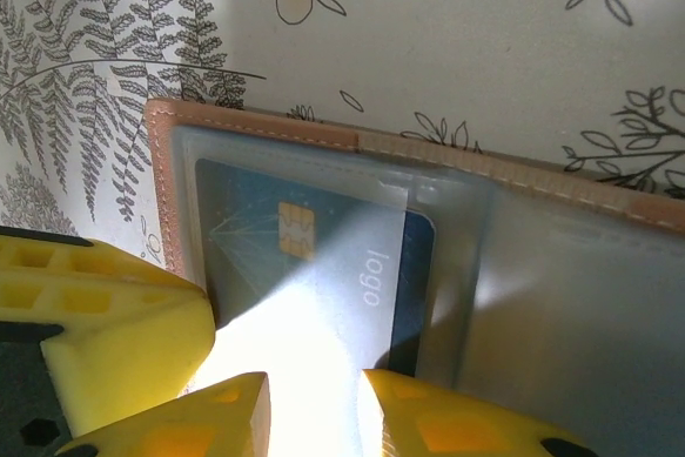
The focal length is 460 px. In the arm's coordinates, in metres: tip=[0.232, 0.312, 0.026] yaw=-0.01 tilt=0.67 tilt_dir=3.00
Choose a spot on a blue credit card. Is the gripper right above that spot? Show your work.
Blue credit card: at (274, 229)
Spot straight below the gripper: (340, 372)
Offset right in the image: about -0.014 m
Offset up in the image: about 0.031 m
Image right, in the arm's axes = (cos(yaw), sin(yaw)) = (cos(-0.01), sin(-0.01)) = (1.000, -0.010)
Image up, in the arm's axes = (-sin(yaw), cos(yaw)) = (0.010, 1.000)
Move = offset right * image right + offset up * image up = -0.014 * (1.000, -0.010) + 0.031 * (0.010, 1.000) = (-0.014, 0.031) m
New position = tip + move = (0.232, 0.312) + (-0.014, 0.031) = (0.218, 0.343) m
Length of the move = sqrt((-0.014)^2 + 0.031^2) = 0.034 m
Lined up (within 0.02 m)? 0.034 >= 0.02, so no
